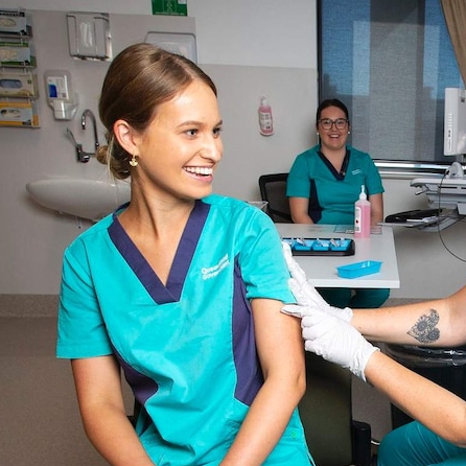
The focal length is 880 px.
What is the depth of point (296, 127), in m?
4.393
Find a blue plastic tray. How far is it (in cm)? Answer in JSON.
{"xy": [321, 247], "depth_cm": 281.8}
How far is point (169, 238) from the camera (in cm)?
185.4
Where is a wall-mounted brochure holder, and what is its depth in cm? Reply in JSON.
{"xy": [9, 67], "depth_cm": 417.2}
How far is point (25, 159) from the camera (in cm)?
432.4
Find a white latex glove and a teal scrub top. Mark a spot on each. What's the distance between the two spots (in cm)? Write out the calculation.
White latex glove: pixel (332, 339), depth ≈ 185.0 cm
Teal scrub top: pixel (182, 333), depth ≈ 181.0 cm
Offset across the image ≈ 31.0 cm
Depth offset = 185.0 - 181.0 = 4.0 cm
Distance = √(offset across the image² + depth offset²) = √(31.0² + 4.0²) = 31.3 cm
